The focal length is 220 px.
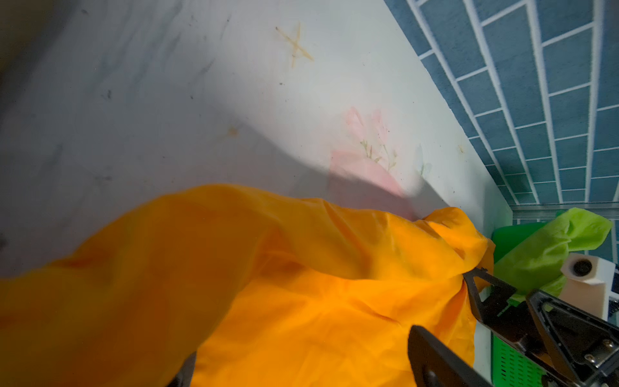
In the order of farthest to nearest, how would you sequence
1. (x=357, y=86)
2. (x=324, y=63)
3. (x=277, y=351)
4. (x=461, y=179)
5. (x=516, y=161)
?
(x=516, y=161) > (x=461, y=179) > (x=357, y=86) > (x=324, y=63) > (x=277, y=351)

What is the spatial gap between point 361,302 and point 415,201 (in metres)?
0.137

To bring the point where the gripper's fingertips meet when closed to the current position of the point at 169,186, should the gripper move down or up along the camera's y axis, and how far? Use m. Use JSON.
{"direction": "up", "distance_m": 0.060}

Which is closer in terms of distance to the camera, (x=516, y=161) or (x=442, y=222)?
(x=442, y=222)

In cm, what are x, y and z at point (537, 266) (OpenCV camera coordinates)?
(38.6, 8.7, 35.3)

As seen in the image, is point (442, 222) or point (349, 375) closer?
point (349, 375)

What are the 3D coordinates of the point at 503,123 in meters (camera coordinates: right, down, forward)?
(0.333, -0.132, 0.357)

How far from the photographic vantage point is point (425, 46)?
0.273 meters

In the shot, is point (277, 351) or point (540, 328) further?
point (540, 328)

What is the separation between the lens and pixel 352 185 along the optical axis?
0.573 ft

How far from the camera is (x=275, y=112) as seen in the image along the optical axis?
13.0 centimetres

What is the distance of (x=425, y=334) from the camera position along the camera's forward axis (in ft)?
0.275

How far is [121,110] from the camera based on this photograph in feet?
0.280

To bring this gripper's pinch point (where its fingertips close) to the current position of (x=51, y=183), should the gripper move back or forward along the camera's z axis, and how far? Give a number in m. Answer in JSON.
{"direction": "back", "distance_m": 0.020}

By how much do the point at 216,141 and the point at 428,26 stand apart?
0.292 meters

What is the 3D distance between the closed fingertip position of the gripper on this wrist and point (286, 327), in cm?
3.8

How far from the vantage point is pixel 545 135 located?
363 mm

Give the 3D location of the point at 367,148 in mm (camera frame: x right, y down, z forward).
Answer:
(56, -49, 188)

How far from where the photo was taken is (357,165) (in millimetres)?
179

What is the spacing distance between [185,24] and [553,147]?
0.574m

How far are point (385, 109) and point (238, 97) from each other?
151 millimetres

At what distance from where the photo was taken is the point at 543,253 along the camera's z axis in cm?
35.1

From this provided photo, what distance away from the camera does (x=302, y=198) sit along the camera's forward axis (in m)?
0.142

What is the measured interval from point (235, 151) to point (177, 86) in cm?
3.6

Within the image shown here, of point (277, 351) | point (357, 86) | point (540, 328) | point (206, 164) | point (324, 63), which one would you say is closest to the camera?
point (206, 164)

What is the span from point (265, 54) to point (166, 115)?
0.220 feet

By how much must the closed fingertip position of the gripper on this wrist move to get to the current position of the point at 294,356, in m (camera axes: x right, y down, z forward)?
(-0.004, 0.034, 0.039)
